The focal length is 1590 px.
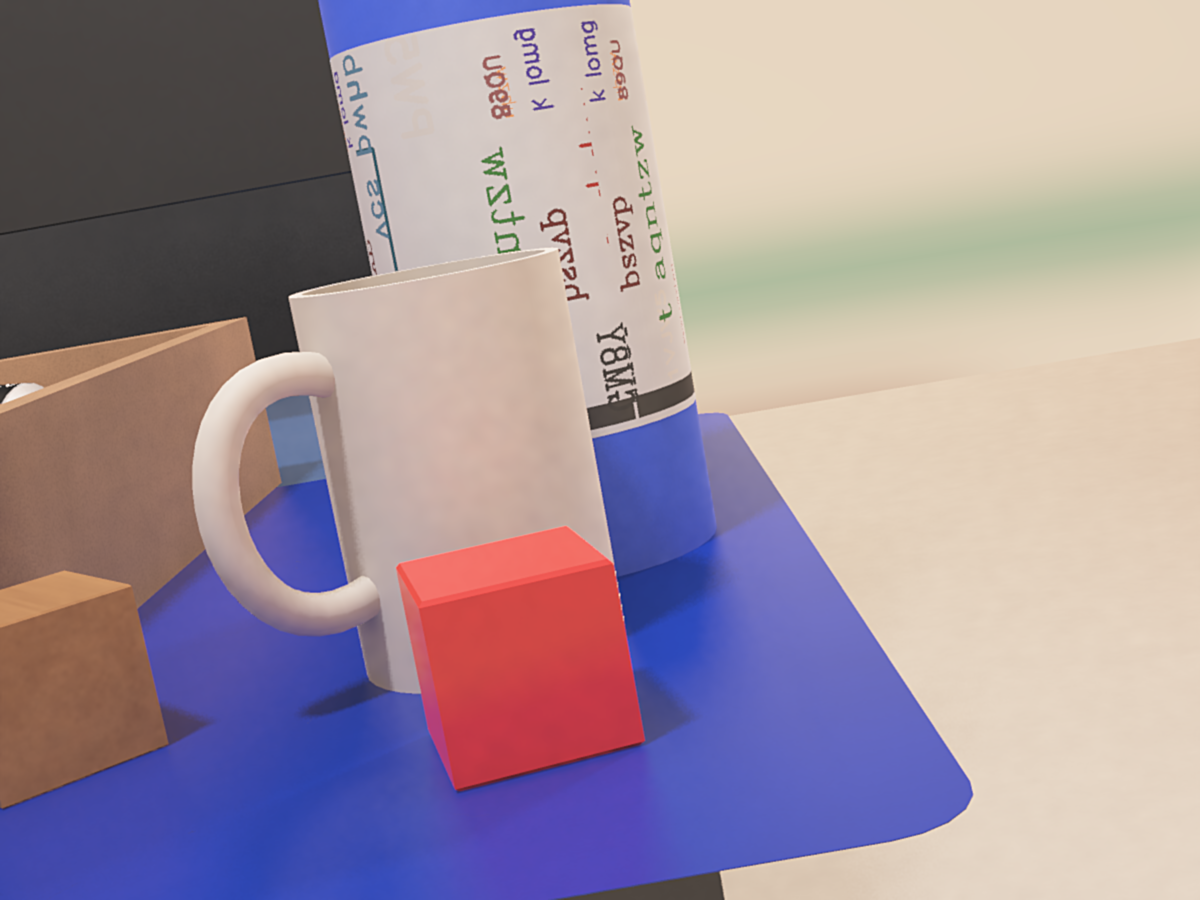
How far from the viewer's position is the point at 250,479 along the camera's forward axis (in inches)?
26.07

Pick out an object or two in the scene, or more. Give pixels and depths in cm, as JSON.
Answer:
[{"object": "mug", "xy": [412, 438], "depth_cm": 35.7}]

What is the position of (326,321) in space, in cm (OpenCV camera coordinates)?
(-6.2, -2.9, 35.9)

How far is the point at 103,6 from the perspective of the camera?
0.803m

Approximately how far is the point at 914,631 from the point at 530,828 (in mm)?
2347

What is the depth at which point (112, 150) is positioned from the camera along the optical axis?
0.815 meters

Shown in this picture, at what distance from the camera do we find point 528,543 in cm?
33.2

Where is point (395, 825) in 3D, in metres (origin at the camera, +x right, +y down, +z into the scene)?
(-0.038, 0.070, 0.295)

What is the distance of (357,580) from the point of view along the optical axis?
0.373 m

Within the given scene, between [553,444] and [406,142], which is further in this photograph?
[406,142]

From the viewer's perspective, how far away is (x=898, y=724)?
0.987ft

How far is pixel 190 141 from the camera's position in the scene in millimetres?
814

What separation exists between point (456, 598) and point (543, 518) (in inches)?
2.69

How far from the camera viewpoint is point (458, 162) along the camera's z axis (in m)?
0.424

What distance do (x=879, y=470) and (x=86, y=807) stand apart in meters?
3.528

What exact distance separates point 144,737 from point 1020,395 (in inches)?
166.97

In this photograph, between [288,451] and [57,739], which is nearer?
[57,739]

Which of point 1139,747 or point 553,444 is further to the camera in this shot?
point 1139,747
